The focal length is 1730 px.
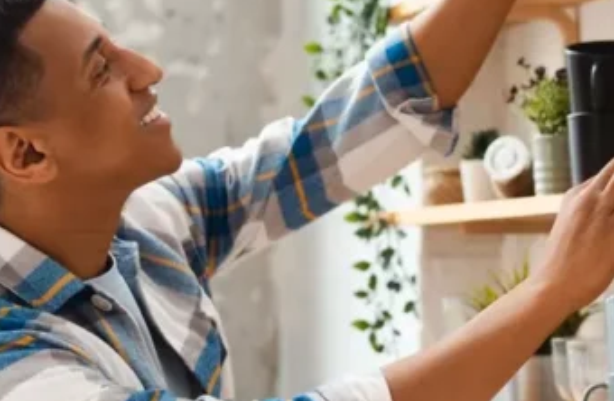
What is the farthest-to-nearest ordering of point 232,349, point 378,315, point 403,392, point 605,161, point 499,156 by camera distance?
point 232,349 > point 378,315 > point 499,156 > point 605,161 > point 403,392

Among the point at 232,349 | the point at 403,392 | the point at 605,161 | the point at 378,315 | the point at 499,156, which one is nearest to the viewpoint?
the point at 403,392

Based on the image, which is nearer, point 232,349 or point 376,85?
point 376,85

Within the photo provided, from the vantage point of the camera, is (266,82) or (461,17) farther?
(266,82)

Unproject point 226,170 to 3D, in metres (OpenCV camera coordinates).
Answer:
(-0.10, -0.04, 2.08)

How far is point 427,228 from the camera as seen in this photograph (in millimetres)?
2495

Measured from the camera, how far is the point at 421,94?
193cm

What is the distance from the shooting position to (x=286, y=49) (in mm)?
3341

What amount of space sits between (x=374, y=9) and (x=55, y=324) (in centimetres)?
109

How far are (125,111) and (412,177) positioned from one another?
93cm

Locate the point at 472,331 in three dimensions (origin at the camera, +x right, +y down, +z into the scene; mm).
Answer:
(147, 116, 1532)

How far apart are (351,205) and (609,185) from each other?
132 cm

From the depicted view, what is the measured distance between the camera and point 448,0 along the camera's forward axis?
6.24 ft

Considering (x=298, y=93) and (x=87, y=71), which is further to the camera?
(x=298, y=93)

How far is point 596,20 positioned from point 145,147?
2.43 feet

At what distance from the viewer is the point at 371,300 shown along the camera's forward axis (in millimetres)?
2717

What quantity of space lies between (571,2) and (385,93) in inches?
17.6

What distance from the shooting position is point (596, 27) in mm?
2244

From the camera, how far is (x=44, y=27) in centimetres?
175

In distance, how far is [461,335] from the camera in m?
1.54

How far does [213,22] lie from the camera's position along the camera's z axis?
3.30m

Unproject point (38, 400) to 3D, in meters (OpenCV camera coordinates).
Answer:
(-0.23, 0.17, 1.53)

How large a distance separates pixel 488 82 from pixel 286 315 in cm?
95
